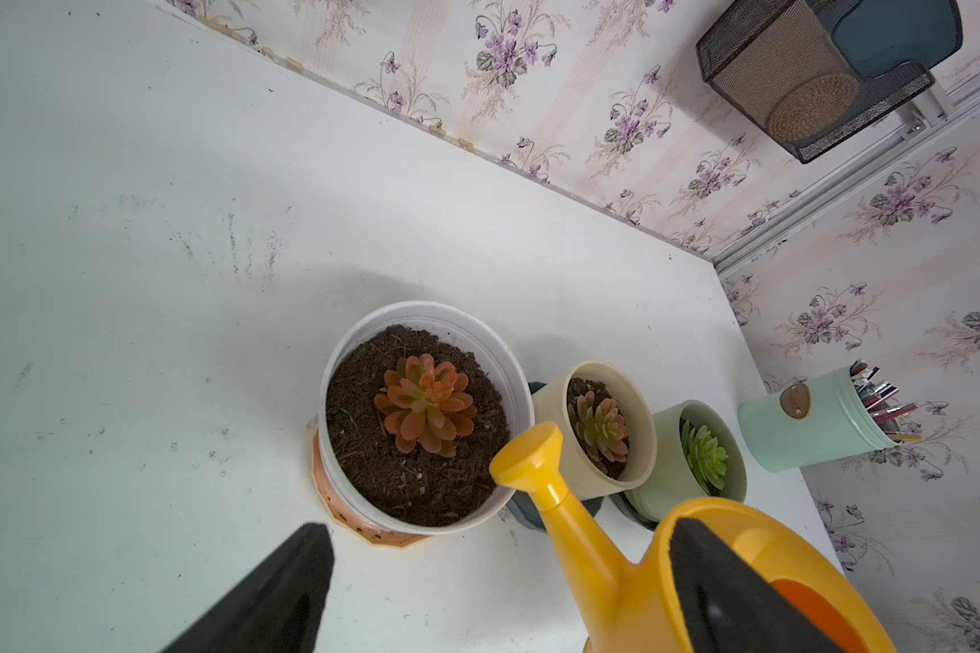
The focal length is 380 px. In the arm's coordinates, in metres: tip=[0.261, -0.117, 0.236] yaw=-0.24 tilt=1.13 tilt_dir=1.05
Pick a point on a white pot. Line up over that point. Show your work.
White pot: pixel (342, 351)
Going straight down, the gripper lands at: (333, 573)
Error right in the picture ≈ -0.037 m, ignoring height (the point only appears right of the landing spot because of the viewpoint)
Error up in the picture ≈ 0.097 m
Picture right, in the arm's axes = (cos(yaw), sin(yaw)) = (cos(-0.24), sin(-0.24)) = (0.971, -0.238)
Picture up, in the arm's axes = (-sin(yaw), cos(yaw)) = (0.238, 0.971)
Move = error right × picture right + error up × picture up = -0.037 × (0.971, -0.238) + 0.097 × (0.238, 0.971) = (-0.013, 0.103) m
Goal = tip + move = (0.261, -0.117) + (-0.013, 0.103) = (0.248, -0.014) m
Distance to move = √((-0.013)² + 0.103²) = 0.104 m
Lined up to begin with (within 0.02 m)? 0.104 ≥ 0.02, so no
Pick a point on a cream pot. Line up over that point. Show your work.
Cream pot: pixel (609, 370)
Going straight down, the gripper lands at: (333, 573)
Error right in the picture ≈ 0.190 m
Error up in the picture ≈ 0.149 m
Picture right, in the arm's axes = (cos(yaw), sin(yaw)) = (cos(-0.24), sin(-0.24)) = (0.971, -0.238)
Picture up, in the arm's axes = (-sin(yaw), cos(yaw)) = (0.238, 0.971)
Move = error right × picture right + error up × picture up = 0.190 × (0.971, -0.238) + 0.149 × (0.238, 0.971) = (0.220, 0.099) m
Goal = tip + move = (0.261, -0.117) + (0.220, 0.099) = (0.481, -0.018) m
Distance to move = √(0.220² + 0.099²) = 0.241 m
Lined up to begin with (within 0.02 m)? 0.241 ≥ 0.02, so no
